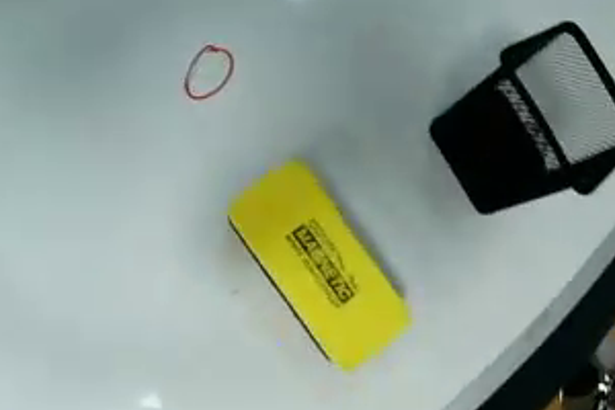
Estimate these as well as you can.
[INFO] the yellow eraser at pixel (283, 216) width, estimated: 48 mm.
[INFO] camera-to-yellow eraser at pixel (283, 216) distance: 221 mm.
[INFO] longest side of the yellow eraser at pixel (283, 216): 108 mm.
